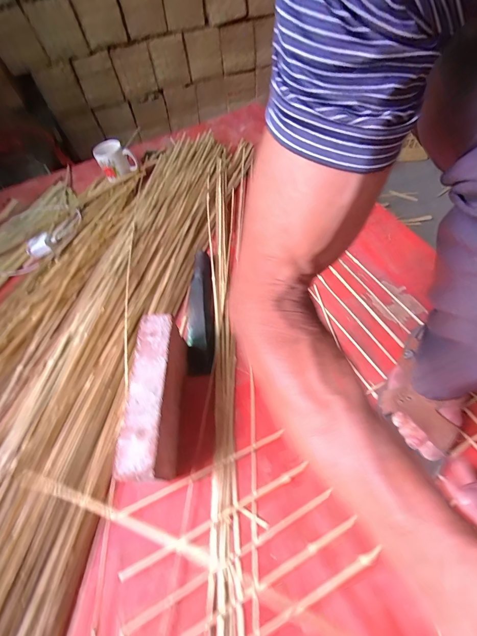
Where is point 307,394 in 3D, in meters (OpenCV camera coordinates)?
(0.044, 0.048, 0.182)

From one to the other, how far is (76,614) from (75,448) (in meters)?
0.18

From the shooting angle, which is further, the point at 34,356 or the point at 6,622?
the point at 34,356

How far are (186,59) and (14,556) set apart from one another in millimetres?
1947

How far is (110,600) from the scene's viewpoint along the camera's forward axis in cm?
35.3

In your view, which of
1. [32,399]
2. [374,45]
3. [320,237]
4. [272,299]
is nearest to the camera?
[374,45]

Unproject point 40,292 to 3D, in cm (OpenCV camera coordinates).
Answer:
(-41.1, -5.4, 60.2)

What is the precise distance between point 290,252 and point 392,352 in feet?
1.36

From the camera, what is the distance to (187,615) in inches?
13.30

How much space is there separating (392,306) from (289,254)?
0.46m

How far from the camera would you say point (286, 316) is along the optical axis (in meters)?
0.21

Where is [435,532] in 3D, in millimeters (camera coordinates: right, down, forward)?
(90, 98, 132)

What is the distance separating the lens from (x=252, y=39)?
149.3 cm

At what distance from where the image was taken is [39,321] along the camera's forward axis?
0.57 meters

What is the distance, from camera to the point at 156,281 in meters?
0.61

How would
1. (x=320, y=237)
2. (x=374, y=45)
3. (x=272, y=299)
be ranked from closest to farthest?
1. (x=374, y=45)
2. (x=320, y=237)
3. (x=272, y=299)

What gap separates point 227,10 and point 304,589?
2059 millimetres

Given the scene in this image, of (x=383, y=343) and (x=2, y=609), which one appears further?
(x=383, y=343)

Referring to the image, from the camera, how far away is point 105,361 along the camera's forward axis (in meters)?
0.51

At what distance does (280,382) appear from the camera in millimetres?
190

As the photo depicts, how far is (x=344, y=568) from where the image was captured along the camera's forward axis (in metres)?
0.36

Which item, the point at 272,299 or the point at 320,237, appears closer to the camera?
the point at 320,237

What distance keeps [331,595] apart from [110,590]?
0.884ft
